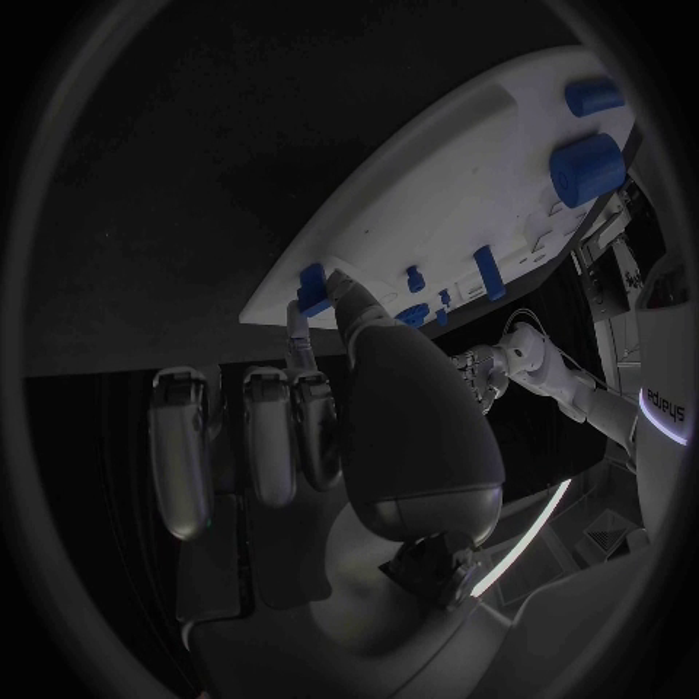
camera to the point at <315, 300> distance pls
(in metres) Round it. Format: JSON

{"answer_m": 0.12}

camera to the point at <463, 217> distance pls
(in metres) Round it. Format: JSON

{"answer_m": 0.10}

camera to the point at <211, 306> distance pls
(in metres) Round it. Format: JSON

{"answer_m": 0.15}

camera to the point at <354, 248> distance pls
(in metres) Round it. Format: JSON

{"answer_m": 0.12}

